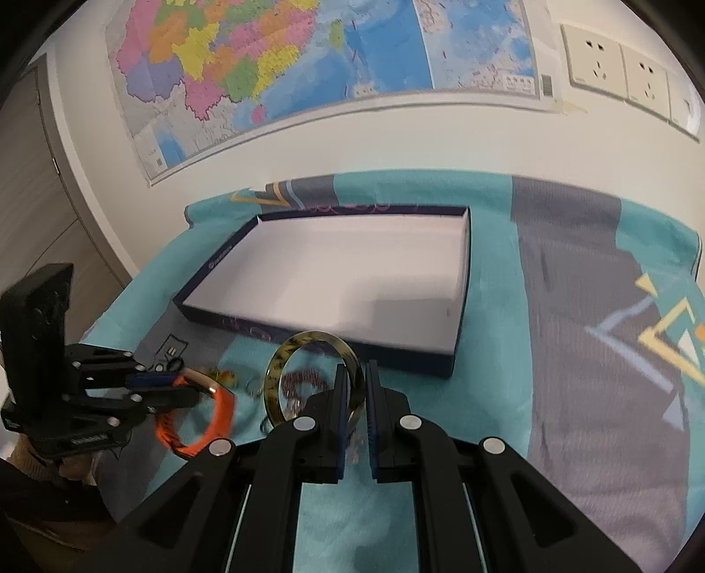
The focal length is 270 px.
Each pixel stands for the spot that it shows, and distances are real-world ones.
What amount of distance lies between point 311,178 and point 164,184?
0.495 m

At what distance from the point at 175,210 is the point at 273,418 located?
745 millimetres

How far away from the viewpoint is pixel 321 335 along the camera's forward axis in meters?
0.139

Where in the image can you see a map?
(264, 66)

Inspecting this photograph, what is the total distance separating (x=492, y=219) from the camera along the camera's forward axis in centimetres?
28.0

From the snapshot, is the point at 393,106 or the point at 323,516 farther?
the point at 393,106

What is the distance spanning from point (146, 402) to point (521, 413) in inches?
9.65

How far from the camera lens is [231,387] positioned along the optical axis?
201 mm

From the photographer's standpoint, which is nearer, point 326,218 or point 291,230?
point 326,218

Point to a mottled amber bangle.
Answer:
(315, 378)

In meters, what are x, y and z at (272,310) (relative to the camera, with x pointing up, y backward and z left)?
(-0.005, -0.256, 0.080)

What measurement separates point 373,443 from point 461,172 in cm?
34.4

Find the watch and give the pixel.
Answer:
(198, 410)

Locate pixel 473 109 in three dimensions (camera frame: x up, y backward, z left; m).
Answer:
(0.239, -0.242, -0.147)

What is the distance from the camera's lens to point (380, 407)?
0.295 feet

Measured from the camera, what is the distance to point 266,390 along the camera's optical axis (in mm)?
141

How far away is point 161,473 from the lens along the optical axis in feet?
0.489

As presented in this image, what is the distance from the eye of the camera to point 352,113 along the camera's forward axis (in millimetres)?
306

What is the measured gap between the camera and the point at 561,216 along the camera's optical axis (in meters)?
0.261

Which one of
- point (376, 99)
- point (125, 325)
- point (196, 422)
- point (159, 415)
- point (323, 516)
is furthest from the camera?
point (125, 325)

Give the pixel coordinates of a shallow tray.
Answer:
(461, 282)
